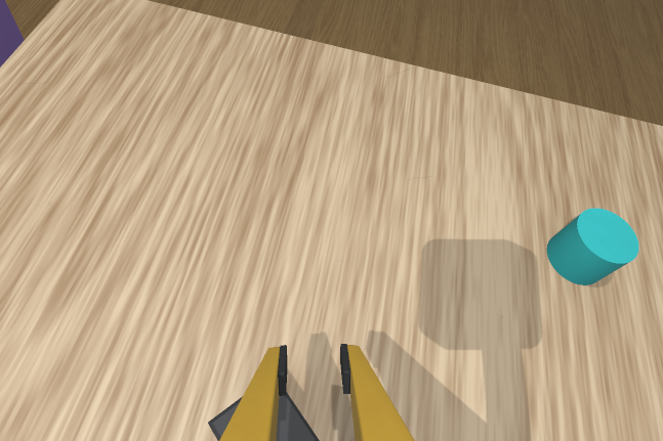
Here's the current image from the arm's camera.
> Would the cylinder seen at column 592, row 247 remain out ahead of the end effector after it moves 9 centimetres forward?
No
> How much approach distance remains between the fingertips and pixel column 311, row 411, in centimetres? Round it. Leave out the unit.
2
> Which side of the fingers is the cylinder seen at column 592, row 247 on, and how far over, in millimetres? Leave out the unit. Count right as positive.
135
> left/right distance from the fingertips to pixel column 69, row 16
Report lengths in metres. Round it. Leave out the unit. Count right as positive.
-0.16
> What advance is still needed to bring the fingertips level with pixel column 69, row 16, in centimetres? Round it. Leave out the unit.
19
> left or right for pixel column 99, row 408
left
